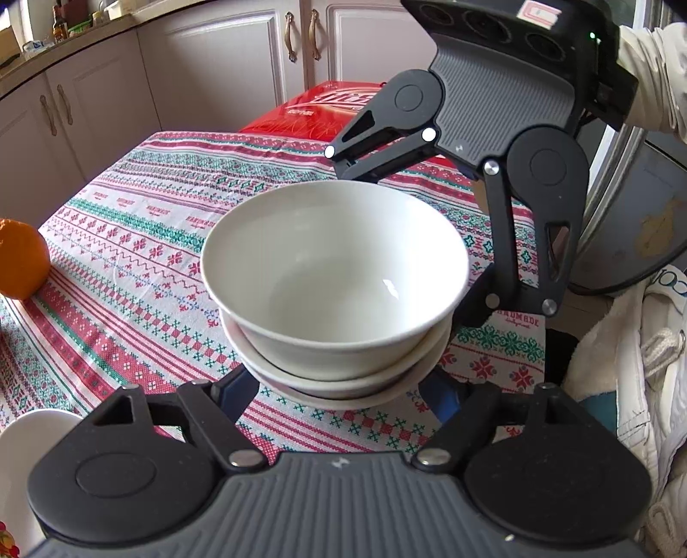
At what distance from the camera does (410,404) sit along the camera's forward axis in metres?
0.174

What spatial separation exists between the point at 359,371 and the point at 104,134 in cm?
114.0

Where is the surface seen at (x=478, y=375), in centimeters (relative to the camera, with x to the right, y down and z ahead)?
(8.7, 5.5, 18.3)

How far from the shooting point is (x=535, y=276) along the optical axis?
0.231 meters

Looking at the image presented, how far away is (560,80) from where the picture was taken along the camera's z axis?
0.099 meters

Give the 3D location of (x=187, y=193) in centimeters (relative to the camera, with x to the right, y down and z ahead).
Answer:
(-16.9, -10.5, 31.6)

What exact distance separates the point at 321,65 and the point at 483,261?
71.3 cm

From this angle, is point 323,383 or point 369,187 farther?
point 369,187

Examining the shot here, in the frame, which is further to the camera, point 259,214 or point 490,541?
point 259,214

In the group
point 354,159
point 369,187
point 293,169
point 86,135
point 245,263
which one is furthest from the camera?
point 86,135

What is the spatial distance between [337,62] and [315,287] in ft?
2.449

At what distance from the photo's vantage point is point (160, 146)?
16.16 inches

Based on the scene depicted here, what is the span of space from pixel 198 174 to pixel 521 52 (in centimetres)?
35.2

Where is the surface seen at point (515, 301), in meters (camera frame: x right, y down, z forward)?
(0.081, 0.006, 0.131)

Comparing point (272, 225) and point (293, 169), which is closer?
point (272, 225)

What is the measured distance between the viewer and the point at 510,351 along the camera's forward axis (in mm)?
191

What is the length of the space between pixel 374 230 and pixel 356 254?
0.016 m

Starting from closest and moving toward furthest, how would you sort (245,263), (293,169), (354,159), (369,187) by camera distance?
1. (245,263)
2. (369,187)
3. (354,159)
4. (293,169)

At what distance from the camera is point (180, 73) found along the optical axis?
2.529 ft

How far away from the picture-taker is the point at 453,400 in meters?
0.104

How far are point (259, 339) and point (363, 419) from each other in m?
0.102

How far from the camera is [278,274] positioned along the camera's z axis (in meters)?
0.156

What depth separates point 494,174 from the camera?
0.131 metres
